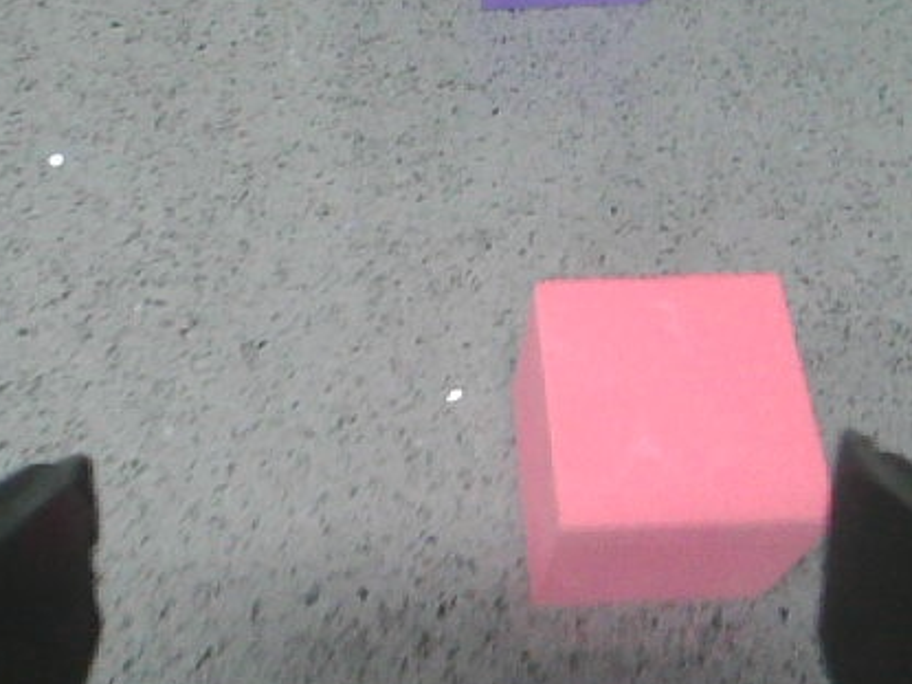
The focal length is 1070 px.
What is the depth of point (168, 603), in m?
0.270
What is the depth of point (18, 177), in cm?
33.6
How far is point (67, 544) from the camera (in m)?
0.097
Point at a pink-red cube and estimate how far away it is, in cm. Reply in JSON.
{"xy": [673, 469], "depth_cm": 22.9}
